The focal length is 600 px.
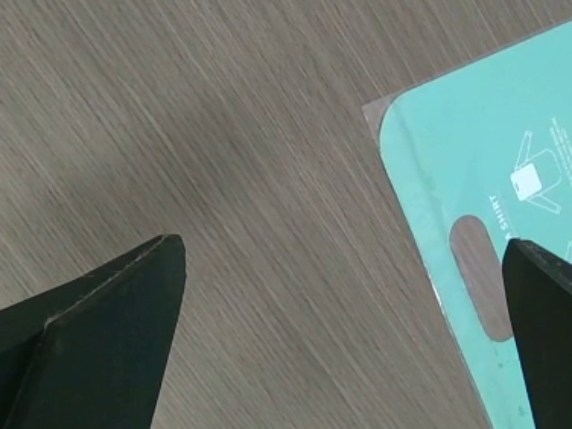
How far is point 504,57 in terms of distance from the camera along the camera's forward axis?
1.231 ft

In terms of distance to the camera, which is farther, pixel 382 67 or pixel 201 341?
pixel 382 67

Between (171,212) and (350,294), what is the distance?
10.7 centimetres

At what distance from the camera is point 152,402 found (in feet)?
0.44

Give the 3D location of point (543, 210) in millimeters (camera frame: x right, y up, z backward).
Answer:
(171, 2, -380)

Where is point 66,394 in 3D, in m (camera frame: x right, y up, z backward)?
(-0.033, -0.027, -0.095)

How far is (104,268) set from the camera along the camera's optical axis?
0.12 m

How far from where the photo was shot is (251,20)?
0.31 meters

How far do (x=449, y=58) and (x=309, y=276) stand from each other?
0.16 meters

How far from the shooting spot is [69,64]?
0.28 meters

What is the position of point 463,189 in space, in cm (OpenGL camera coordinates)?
(10.9, 1.5, -35.8)

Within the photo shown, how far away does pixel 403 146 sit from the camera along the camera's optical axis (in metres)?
0.34

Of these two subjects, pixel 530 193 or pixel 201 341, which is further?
pixel 530 193

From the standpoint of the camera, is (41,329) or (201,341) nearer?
(41,329)

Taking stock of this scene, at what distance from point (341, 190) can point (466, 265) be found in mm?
95

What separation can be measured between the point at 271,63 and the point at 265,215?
81 mm

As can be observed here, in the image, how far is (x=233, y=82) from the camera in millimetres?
310

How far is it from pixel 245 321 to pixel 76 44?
15.6 cm

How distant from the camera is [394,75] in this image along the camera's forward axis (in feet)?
1.13

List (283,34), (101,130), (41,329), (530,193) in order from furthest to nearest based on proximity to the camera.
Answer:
(530,193), (283,34), (101,130), (41,329)

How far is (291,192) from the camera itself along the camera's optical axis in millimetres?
319

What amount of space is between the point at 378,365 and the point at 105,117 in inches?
7.61

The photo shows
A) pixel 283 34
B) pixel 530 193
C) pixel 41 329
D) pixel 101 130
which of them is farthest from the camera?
pixel 530 193
